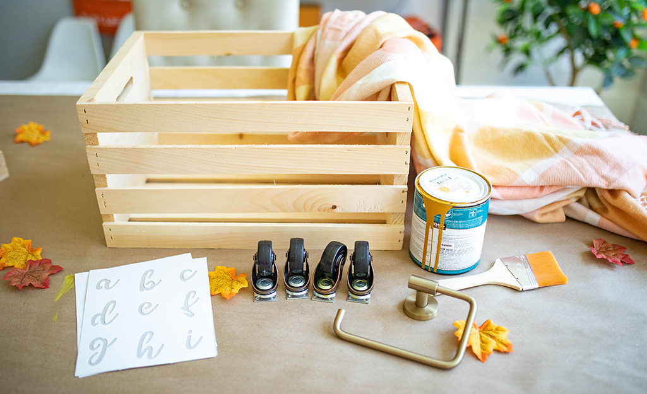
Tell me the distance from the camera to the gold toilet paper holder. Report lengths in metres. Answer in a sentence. The camera sees the gold toilet paper holder at a depth of 0.892 m.
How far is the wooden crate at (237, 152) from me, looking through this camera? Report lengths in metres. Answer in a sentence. The wooden crate at (237, 152) lies at roughly 0.962 m from the camera.
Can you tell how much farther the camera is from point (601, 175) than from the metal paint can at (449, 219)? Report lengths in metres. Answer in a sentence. Along the optical axis, point (601, 175) is offset behind the metal paint can at (449, 219) by 0.148 m.
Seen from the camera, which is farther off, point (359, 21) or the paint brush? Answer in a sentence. Between point (359, 21) and the paint brush, the object deeper in the scene is point (359, 21).
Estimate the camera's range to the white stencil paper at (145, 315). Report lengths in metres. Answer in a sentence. The distance between the camera and the white stencil paper at (145, 315) comes out to 0.892 m.
